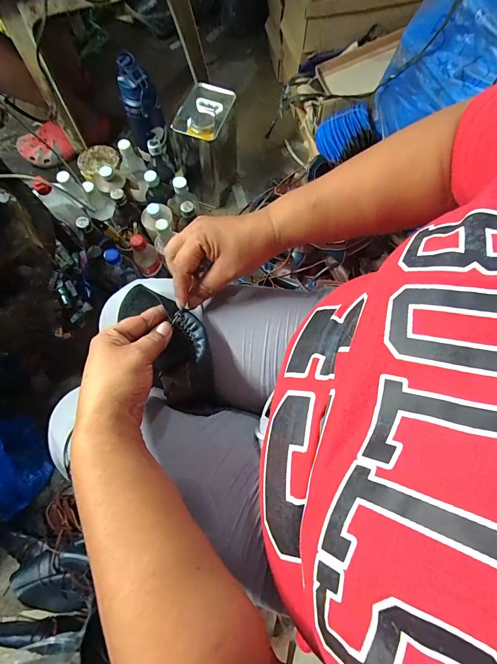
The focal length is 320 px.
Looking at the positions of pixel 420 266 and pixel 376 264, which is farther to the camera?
pixel 376 264

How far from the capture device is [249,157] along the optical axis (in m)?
0.974

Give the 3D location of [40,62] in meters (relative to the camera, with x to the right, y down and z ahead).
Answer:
(-0.470, -0.606, 0.733)

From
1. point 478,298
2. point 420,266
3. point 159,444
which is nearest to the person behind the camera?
point 478,298

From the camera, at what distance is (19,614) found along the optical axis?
0.648m

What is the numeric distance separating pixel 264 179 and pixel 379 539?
1.039 meters

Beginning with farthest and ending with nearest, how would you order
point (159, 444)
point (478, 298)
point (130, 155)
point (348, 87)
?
point (348, 87)
point (130, 155)
point (159, 444)
point (478, 298)

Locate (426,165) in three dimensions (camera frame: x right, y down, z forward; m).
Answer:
(0.155, -0.146, 0.283)

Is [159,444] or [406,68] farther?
[406,68]

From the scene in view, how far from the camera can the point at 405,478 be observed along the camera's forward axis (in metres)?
0.144

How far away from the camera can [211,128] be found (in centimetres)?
73.5

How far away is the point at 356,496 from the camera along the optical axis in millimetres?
154

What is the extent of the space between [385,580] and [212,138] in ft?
2.685

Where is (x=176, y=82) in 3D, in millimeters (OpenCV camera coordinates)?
(-263, -907, 1182)

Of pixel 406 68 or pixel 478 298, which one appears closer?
pixel 478 298

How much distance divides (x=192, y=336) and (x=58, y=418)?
178mm

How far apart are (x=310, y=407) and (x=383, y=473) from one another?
0.084 m

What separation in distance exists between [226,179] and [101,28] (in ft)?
2.433

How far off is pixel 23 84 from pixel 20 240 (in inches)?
22.45

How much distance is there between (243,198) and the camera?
0.939 m

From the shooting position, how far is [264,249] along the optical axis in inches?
12.66

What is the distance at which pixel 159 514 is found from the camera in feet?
0.708

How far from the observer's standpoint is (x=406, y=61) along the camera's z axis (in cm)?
59.5
